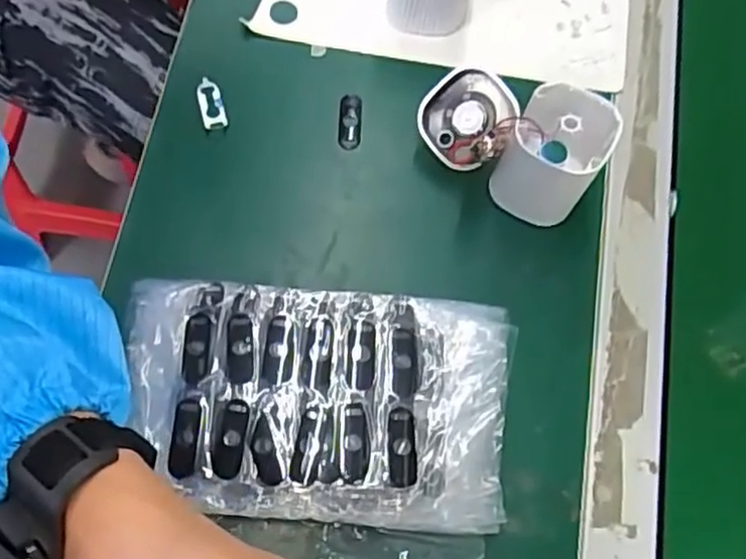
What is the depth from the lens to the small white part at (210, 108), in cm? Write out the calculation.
Edge pixels: (205, 77), (217, 130)
Actual size across the line of sight ≈ 3.6 cm
Apparent size = √((217 - 205)² + (130 - 77)²) = 54 px
Focal length ≈ 700 px
Distance from the camera = focal length · actual size / apparent size = 700 · 3.6 / 54 = 46.7 cm
